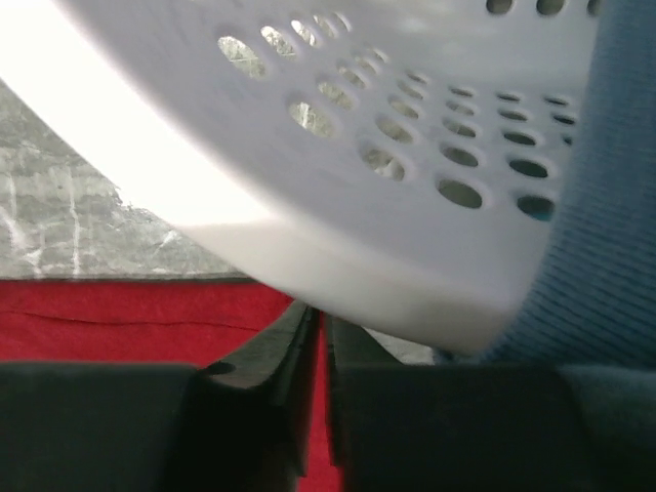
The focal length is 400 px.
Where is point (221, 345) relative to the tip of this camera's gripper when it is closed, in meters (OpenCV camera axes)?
(-0.041, 0.023, 0.015)

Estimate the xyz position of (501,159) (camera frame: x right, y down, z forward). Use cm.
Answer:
(2.8, -1.4, 6.7)

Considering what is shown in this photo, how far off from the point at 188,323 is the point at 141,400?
138 mm

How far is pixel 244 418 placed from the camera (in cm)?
4.8

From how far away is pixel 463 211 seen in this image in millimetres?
52

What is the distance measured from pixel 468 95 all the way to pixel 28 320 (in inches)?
7.52

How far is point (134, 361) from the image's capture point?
169mm

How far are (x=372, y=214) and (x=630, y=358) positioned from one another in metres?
0.028

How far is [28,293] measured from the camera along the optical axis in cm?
16.6

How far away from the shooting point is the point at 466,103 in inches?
3.48

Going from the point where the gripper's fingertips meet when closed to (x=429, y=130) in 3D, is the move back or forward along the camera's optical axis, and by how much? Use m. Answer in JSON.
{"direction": "back", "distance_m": 0.077}

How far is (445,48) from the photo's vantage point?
0.336 ft

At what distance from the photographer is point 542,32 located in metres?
0.100

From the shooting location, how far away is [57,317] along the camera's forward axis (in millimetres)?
167

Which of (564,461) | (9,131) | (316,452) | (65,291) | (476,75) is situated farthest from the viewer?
(316,452)

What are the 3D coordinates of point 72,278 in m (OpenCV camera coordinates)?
(-0.108, 0.014, 0.164)

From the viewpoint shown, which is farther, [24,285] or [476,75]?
[24,285]

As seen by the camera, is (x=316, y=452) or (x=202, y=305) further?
(x=316, y=452)

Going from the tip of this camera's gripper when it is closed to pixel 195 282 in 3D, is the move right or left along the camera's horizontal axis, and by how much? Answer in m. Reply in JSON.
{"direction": "left", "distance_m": 0.049}

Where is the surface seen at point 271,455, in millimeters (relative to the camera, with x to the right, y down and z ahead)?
(-10, 33, 62)

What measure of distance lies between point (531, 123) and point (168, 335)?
15.0 centimetres

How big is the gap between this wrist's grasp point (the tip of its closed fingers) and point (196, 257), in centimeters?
4.9

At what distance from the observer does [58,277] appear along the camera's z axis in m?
0.165

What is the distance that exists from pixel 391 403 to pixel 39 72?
0.042 metres

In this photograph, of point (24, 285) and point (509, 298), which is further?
point (24, 285)

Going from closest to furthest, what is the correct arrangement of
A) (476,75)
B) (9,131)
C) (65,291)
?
(476,75) < (9,131) < (65,291)

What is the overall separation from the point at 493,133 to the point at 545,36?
0.146ft
